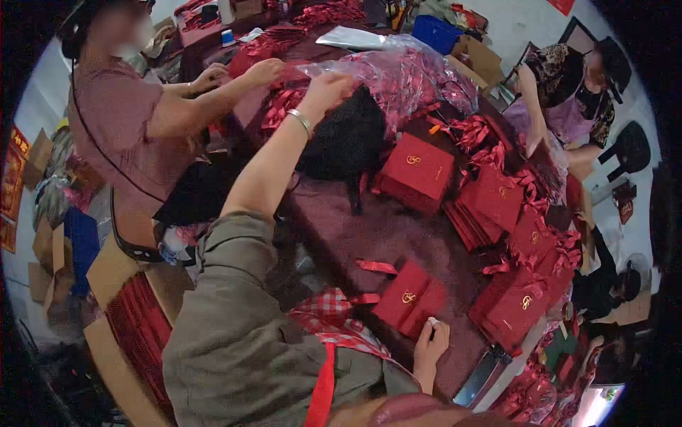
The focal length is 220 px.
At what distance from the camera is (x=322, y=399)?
146 millimetres

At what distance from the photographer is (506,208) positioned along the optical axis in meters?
0.445

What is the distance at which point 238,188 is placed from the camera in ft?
0.971

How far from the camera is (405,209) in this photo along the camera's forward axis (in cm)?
48.7

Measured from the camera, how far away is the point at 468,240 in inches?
18.05

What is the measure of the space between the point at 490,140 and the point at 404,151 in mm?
332

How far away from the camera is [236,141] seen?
587mm

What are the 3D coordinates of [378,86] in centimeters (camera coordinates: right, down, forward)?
(12.1, -35.8, 51.1)

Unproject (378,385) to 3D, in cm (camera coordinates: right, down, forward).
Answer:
(5.0, 19.2, 19.1)

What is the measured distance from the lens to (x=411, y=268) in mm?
449

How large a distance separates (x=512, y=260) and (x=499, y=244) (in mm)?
57

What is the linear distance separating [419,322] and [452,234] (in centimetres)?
22.3

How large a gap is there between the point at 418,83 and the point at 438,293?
0.610 meters

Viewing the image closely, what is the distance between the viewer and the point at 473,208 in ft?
1.529

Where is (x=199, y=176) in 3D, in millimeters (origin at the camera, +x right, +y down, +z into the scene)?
(-399, -121, 549)

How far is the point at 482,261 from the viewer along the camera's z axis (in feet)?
1.441
